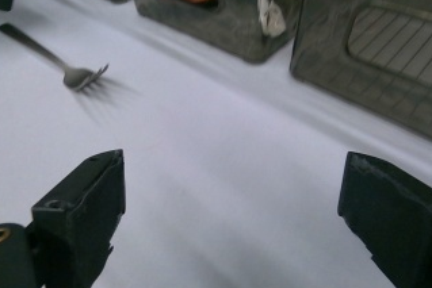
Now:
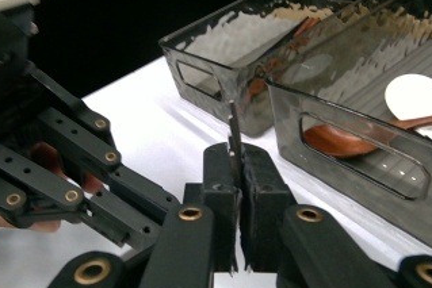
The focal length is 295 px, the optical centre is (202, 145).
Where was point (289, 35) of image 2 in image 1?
out of view
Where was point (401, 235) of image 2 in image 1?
[217, 53]
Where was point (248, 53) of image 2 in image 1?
out of view
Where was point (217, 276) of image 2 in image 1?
[67, 92]
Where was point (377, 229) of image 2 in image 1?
[202, 51]
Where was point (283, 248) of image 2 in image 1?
on the gripper
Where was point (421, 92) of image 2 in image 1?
out of view
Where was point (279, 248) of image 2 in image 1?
on the gripper
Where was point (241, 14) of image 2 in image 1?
out of view
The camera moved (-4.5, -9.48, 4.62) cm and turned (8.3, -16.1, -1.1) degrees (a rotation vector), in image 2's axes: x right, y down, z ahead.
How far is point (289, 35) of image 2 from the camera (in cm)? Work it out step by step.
Match in image 1: out of view, so can't triangulate
Estimated depth ≈ 43.2 cm
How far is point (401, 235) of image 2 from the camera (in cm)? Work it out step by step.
Match in image 1: (217, 53)
Lens distortion: small
Without the rotation = (217, 53) rotated by (-8.3, 16.1, 1.1) degrees = (303, 96)
Disparity in y = 96 − 235 = -139 px
Pixels from centre = 96 − 145 = -49 px
Depth = (focal length × move down − pixels from centre × move ahead) ÷ disparity = (295 × (-9.48) − (-49) × 4.62) ÷ (-139) = (-2796.6 − (-226.38)) ÷ (-139) = -2570.22 ÷ (-139) = 18.5 cm
